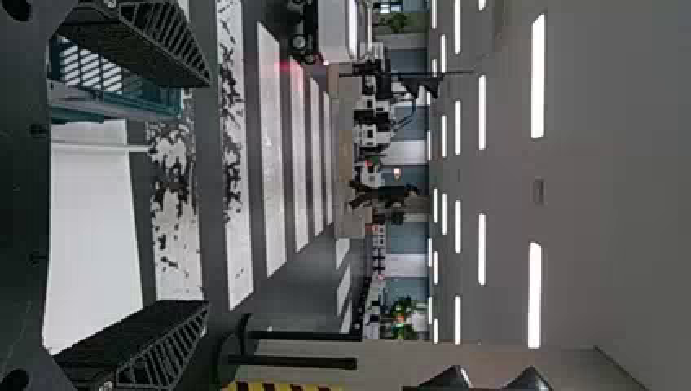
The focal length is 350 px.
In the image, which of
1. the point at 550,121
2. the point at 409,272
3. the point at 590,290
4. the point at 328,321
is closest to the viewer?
the point at 590,290

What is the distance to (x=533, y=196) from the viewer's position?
12.730ft

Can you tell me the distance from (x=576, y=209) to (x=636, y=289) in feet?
2.903

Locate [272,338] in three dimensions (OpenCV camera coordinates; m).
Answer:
(-0.552, 1.098, 2.676)

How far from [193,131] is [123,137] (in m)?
1.625

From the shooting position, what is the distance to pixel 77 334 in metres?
0.443

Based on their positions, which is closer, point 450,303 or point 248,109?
point 248,109

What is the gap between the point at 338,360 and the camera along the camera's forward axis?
2231 mm

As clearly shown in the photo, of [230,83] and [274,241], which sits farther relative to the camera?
[274,241]

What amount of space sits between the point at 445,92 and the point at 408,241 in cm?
585.2

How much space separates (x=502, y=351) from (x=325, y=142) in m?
4.050

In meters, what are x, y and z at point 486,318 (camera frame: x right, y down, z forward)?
(2.393, 2.125, 5.982)

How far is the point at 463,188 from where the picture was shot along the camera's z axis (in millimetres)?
7741

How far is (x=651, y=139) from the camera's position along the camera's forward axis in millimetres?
2112

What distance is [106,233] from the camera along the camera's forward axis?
0.492m

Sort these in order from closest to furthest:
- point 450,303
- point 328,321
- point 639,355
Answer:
point 639,355, point 328,321, point 450,303

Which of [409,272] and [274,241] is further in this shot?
[409,272]

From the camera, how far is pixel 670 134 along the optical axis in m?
1.960

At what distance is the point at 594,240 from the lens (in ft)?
8.995

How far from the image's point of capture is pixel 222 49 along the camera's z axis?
2393 millimetres

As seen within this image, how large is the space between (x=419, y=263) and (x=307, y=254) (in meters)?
9.364

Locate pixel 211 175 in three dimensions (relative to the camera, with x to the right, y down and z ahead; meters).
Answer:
(-0.850, -0.118, 2.230)

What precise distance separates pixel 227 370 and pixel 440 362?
4.946 feet
